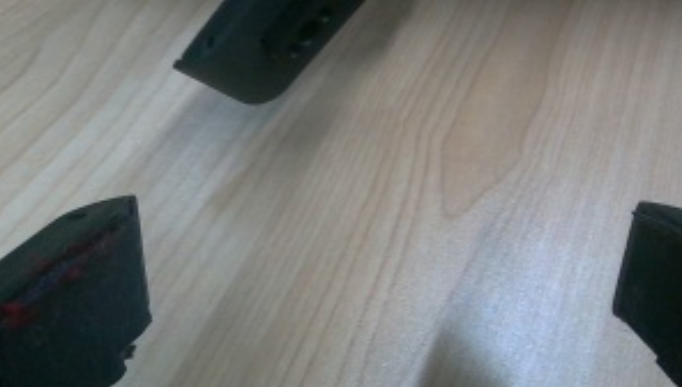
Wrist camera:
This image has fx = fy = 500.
> How much distance separates the camera from the spot at x=452, y=14, in m?
0.178
> What's the range from the camera to the spot at x=369, y=35, in m?
0.168
> Guess how far the spot at x=88, y=33 is from the lens. I need it in m.
0.154
> Tell me the distance from the viewpoint to the spot at x=533, y=238. I need it in m.
0.138
> Relative to the camera, is the spot at x=471, y=263 nearer than the spot at x=397, y=88?
yes
